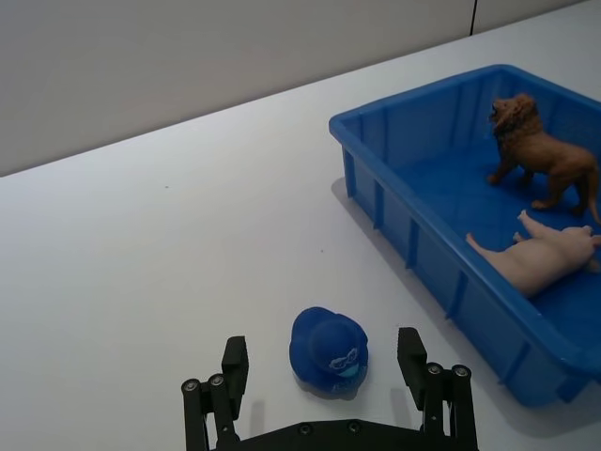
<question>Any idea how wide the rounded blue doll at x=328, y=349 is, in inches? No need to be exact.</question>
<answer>2 in</answer>
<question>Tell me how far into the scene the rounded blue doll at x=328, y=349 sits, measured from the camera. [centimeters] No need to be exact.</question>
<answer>19 cm</answer>
